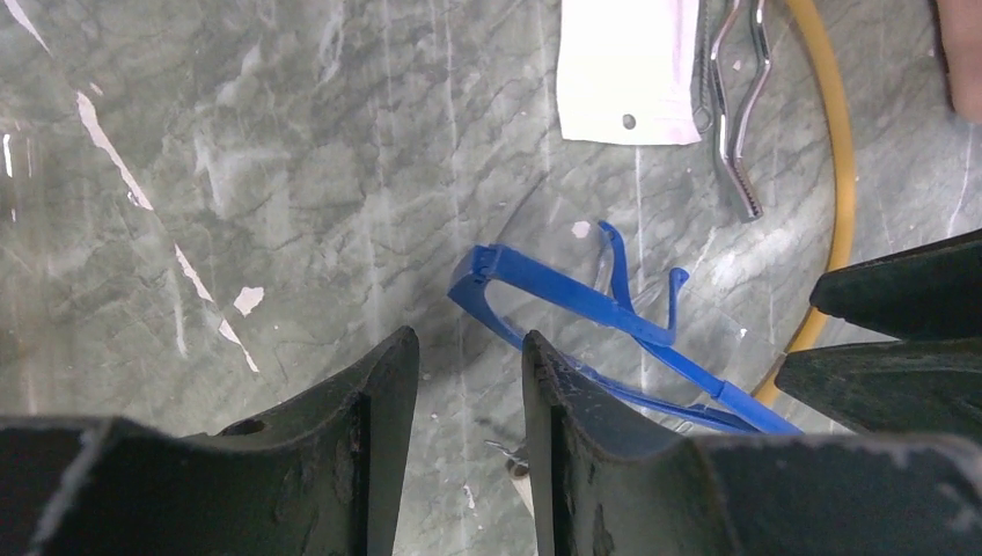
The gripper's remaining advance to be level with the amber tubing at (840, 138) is 5 inches.
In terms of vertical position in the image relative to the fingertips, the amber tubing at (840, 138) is further up.
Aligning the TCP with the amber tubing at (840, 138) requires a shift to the right.
